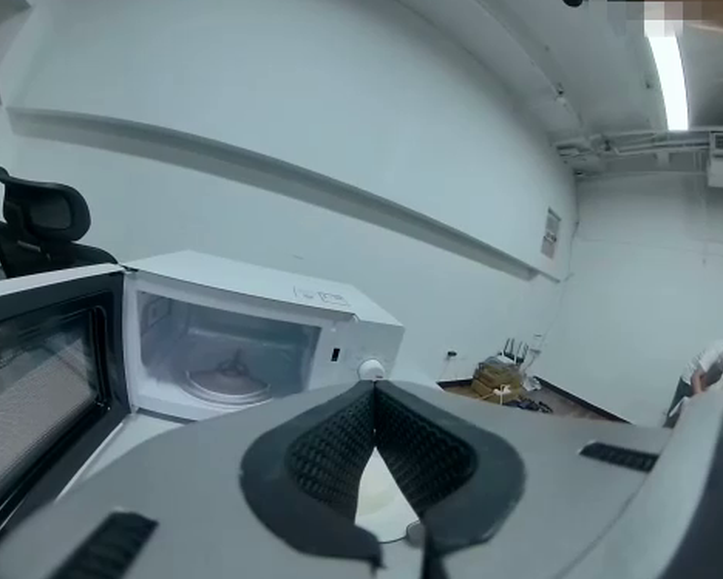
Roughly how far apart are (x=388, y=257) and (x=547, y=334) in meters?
2.731

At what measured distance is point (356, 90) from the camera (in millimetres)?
1124

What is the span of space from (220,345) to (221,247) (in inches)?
36.24

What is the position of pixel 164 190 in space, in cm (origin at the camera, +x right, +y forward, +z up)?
(-110.9, 101.6, 52.8)

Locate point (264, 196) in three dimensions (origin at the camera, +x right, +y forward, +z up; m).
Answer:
(-0.566, 1.240, 0.532)

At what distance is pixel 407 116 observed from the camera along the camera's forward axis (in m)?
1.280

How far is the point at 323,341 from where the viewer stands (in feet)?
1.178

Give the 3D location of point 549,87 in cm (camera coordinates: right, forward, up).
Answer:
(173.8, 131.4, 184.6)

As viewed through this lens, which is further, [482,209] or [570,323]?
[570,323]

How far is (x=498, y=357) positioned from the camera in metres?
2.328

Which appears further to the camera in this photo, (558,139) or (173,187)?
(558,139)

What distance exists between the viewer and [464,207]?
5.278 ft

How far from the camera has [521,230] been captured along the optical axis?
1.947m

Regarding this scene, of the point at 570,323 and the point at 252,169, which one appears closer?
the point at 252,169

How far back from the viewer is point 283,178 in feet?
4.102

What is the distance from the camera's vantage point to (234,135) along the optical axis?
3.184ft

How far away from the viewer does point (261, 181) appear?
121.2 cm

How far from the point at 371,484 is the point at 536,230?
2.701 meters

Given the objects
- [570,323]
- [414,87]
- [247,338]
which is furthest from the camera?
[570,323]

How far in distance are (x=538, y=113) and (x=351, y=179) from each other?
2328mm

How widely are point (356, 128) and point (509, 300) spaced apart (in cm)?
221.6

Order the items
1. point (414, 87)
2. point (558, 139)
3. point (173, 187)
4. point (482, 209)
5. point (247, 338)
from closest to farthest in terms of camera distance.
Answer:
point (247, 338) < point (173, 187) < point (414, 87) < point (482, 209) < point (558, 139)

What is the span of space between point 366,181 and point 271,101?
71.1cm
